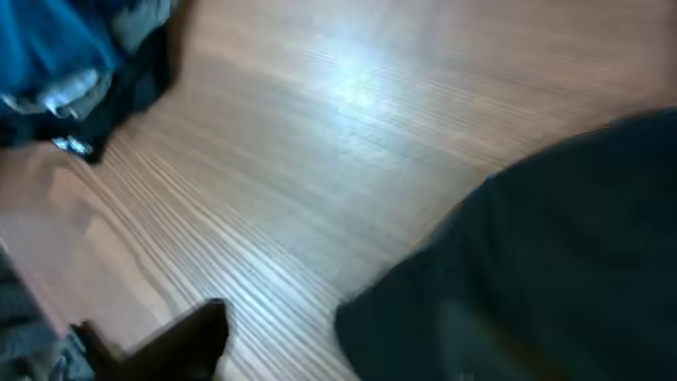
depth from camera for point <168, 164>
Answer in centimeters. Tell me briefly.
Looking through the camera, point <168, 164> is about 35.9 cm away.
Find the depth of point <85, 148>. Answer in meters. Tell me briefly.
Along the camera's viewing axis, point <85, 148> is 0.410 m out.
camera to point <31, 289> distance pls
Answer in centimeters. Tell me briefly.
Point <31, 289> lies at roughly 48.8 cm from the camera.
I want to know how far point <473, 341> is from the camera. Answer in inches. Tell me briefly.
Point <473, 341> appears at a camera distance of 2.9 in.
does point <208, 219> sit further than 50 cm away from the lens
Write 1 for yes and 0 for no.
0
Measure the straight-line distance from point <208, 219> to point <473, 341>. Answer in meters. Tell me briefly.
The Euclidean distance from point <208, 219> to point <473, 341> measures 0.291 m.
